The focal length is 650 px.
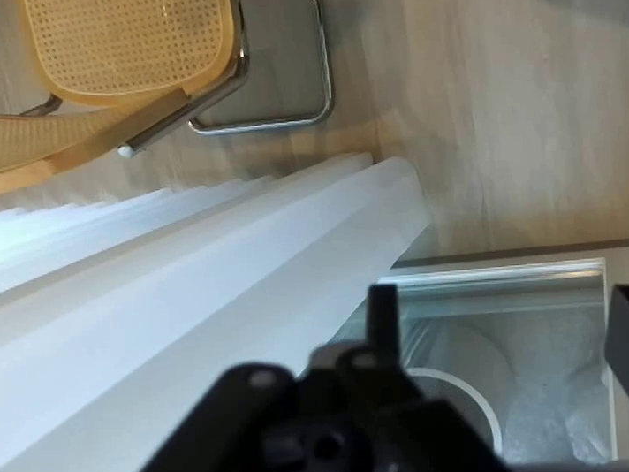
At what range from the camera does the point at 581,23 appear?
1.313m

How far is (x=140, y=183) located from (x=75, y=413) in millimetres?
1363

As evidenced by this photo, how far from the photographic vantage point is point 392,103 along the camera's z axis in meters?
1.515

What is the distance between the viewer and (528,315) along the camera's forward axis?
141.7 cm

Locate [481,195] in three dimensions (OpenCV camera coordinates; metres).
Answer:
(0.391, -0.094, 1.484)

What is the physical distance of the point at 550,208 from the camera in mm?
1427

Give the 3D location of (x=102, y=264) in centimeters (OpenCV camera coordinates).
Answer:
(-21.8, 3.0, 69.8)

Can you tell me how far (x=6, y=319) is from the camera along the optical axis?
22.53 inches

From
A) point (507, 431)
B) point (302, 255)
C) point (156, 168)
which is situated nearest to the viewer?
point (302, 255)

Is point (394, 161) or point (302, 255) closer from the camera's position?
point (302, 255)

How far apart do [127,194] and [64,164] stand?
1107mm

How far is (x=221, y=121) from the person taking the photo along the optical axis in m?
1.700

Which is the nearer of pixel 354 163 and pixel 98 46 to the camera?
pixel 98 46

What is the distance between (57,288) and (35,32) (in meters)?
0.808

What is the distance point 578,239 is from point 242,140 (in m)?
0.865

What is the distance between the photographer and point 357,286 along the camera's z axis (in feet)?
3.376

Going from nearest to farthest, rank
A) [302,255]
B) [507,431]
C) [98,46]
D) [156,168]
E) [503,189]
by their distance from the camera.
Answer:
[302,255]
[98,46]
[507,431]
[503,189]
[156,168]

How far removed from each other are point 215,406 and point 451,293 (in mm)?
1411

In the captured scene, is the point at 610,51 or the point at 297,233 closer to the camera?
the point at 297,233

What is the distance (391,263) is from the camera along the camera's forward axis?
3.963 feet

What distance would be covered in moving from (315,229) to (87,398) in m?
0.512

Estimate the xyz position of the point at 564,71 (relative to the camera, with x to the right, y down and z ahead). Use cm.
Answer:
(53.4, -35.3, 134.9)

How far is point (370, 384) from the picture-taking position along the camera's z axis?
11.5 centimetres
